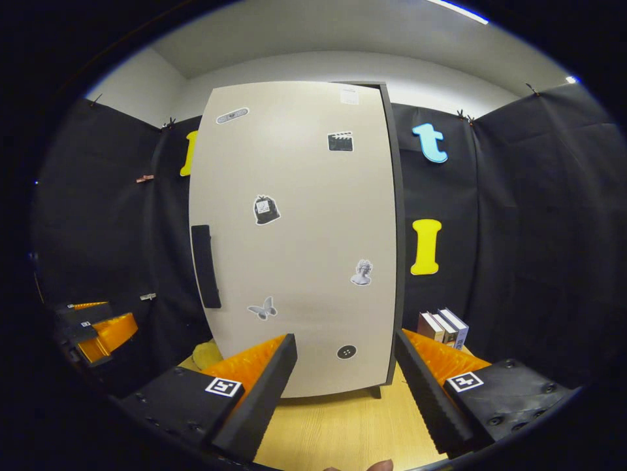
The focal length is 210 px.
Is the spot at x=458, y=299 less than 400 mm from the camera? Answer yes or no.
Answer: No
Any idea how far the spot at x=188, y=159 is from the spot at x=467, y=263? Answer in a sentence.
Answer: The spot at x=467, y=263 lies at a distance from the spot at x=188, y=159 of about 1454 mm.
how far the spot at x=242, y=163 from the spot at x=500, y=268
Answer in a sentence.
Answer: Taking depth into account, the spot at x=242, y=163 and the spot at x=500, y=268 are 977 mm apart.
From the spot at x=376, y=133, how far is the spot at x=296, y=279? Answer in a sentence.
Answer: The actual distance between the spot at x=376, y=133 and the spot at x=296, y=279 is close to 285 mm.
